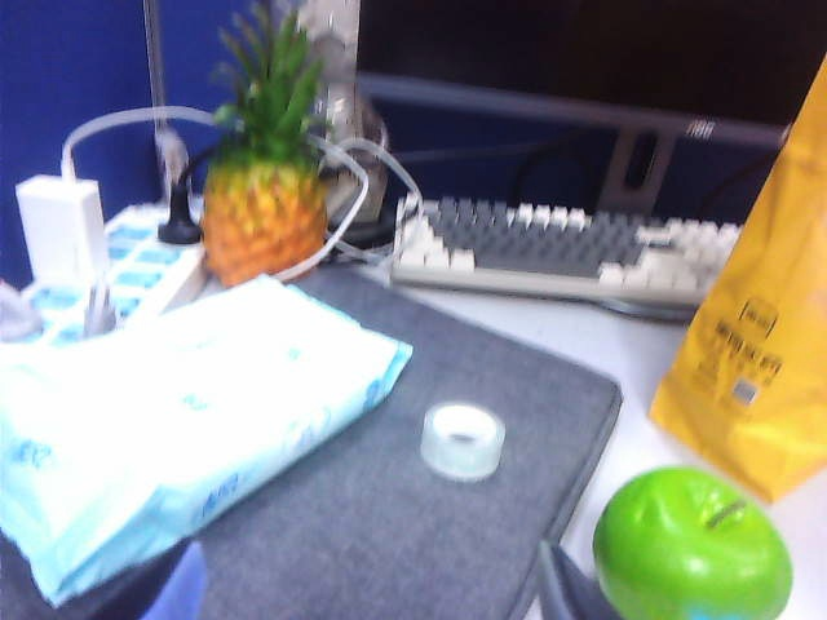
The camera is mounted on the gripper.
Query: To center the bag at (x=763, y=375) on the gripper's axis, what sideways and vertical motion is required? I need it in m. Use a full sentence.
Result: To center the bag at (x=763, y=375) on the tool axis, the gripper moves 0.199 meters to the right and 0.114 meters down.
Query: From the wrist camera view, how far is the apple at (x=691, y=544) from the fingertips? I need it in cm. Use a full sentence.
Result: The apple at (x=691, y=544) lies roughly 19.6 centimeters from the fingertips.
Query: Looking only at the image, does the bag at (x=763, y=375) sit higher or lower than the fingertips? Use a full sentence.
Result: In the image, the bag at (x=763, y=375) appears higher than the fingertips.
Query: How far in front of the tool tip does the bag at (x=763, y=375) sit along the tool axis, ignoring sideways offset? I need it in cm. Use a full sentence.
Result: The forward offset of the bag at (x=763, y=375) from the gripper's fingertips along the gripper's axis is 21.2 centimeters.
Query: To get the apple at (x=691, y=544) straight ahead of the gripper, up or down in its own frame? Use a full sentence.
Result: In the gripper frame, pointing straight at the apple at (x=691, y=544) requires the gripper to move down.
